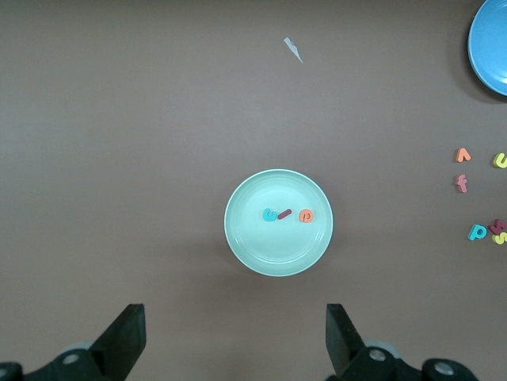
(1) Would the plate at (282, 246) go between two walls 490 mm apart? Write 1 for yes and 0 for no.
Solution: 1
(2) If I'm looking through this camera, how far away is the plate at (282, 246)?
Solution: about 579 mm
